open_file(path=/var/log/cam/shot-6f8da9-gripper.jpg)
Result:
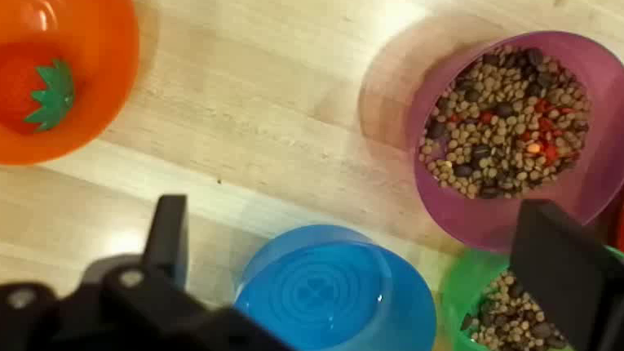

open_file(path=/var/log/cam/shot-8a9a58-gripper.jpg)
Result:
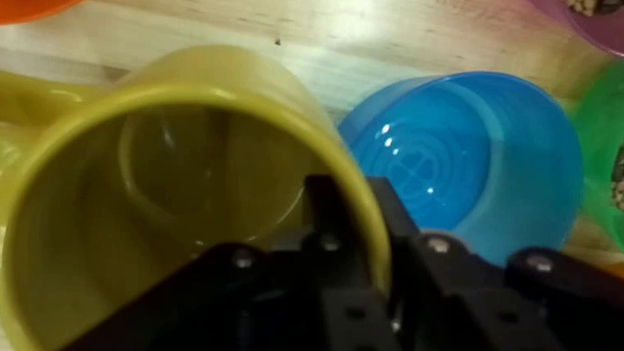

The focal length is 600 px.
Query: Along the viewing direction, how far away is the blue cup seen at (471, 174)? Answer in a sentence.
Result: The image puts the blue cup seen at (471, 174) at a depth of 31.6 centimeters.
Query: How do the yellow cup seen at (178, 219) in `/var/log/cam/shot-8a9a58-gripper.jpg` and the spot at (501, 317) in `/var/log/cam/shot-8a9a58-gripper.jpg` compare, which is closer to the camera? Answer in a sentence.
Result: Of the yellow cup seen at (178, 219) in `/var/log/cam/shot-8a9a58-gripper.jpg` and the spot at (501, 317) in `/var/log/cam/shot-8a9a58-gripper.jpg`, the lower depth value goes to the spot at (501, 317) in `/var/log/cam/shot-8a9a58-gripper.jpg`.
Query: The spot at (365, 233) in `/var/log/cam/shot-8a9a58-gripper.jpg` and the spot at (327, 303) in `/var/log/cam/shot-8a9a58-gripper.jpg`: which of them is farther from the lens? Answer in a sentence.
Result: Between the spot at (365, 233) in `/var/log/cam/shot-8a9a58-gripper.jpg` and the spot at (327, 303) in `/var/log/cam/shot-8a9a58-gripper.jpg`, the more distant from the lens is the spot at (365, 233) in `/var/log/cam/shot-8a9a58-gripper.jpg`.
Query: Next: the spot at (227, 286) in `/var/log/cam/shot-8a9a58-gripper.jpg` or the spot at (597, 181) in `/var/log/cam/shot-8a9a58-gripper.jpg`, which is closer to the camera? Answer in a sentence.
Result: Comparing the spot at (227, 286) in `/var/log/cam/shot-8a9a58-gripper.jpg` and the spot at (597, 181) in `/var/log/cam/shot-8a9a58-gripper.jpg`, the smaller distance from the camera belongs to the spot at (227, 286) in `/var/log/cam/shot-8a9a58-gripper.jpg`.
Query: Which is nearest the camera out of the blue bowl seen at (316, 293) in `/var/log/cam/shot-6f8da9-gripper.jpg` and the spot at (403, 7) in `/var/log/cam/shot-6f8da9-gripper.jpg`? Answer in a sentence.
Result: Out of the blue bowl seen at (316, 293) in `/var/log/cam/shot-6f8da9-gripper.jpg` and the spot at (403, 7) in `/var/log/cam/shot-6f8da9-gripper.jpg`, closest to the camera is the spot at (403, 7) in `/var/log/cam/shot-6f8da9-gripper.jpg`.
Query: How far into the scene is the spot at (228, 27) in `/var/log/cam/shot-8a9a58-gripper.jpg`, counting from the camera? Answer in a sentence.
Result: The z-distance from the camera to the spot at (228, 27) in `/var/log/cam/shot-8a9a58-gripper.jpg` is 25.9 centimeters.
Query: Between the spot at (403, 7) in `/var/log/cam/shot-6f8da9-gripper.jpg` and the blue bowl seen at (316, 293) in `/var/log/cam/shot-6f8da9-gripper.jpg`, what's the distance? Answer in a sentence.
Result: The real-world distance between the spot at (403, 7) in `/var/log/cam/shot-6f8da9-gripper.jpg` and the blue bowl seen at (316, 293) in `/var/log/cam/shot-6f8da9-gripper.jpg` is approximately 17.8 centimeters.
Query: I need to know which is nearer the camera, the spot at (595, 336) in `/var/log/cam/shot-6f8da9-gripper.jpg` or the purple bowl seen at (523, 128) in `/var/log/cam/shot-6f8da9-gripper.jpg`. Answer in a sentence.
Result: In the comparison between the spot at (595, 336) in `/var/log/cam/shot-6f8da9-gripper.jpg` and the purple bowl seen at (523, 128) in `/var/log/cam/shot-6f8da9-gripper.jpg`, the closer to the camera is the spot at (595, 336) in `/var/log/cam/shot-6f8da9-gripper.jpg`.
